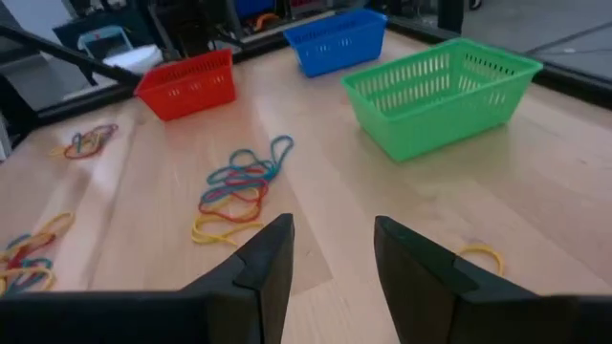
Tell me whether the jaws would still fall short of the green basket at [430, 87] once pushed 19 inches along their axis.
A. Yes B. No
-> B
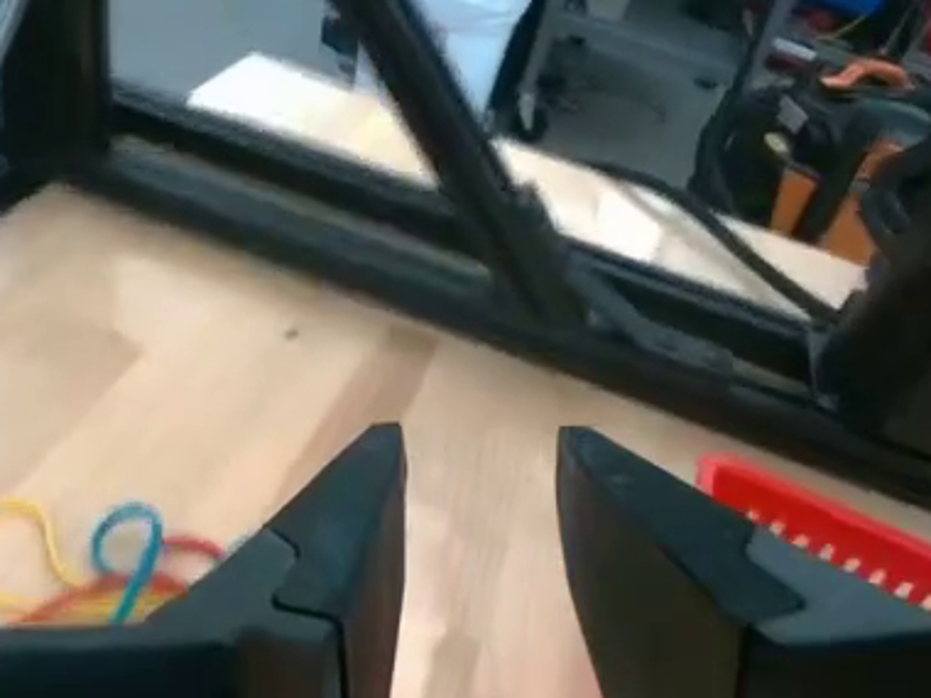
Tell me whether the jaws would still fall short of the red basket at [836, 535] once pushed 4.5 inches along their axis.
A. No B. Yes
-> A
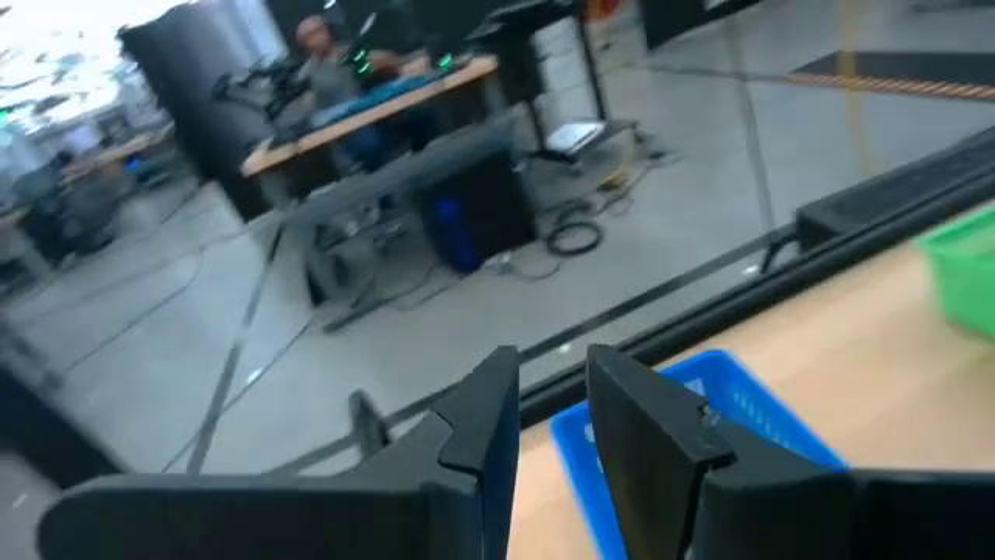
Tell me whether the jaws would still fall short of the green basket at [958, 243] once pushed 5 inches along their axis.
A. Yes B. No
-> A
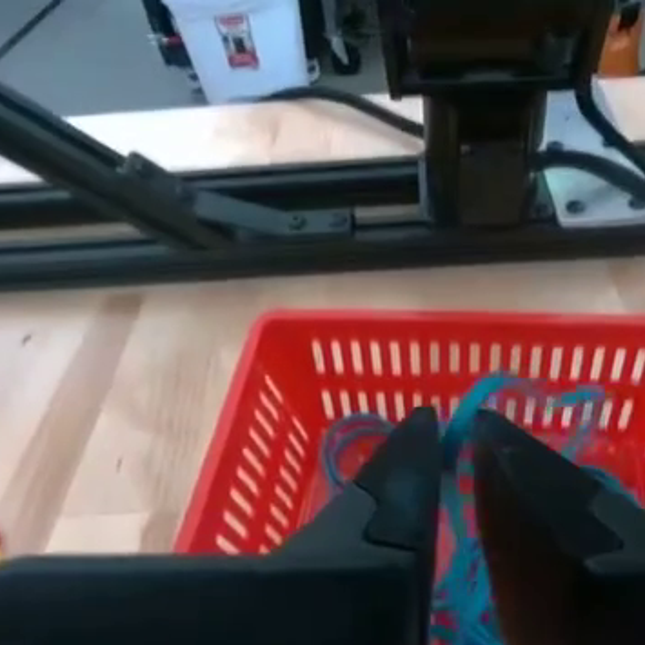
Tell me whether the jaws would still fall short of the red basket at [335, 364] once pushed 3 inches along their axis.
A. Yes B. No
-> A
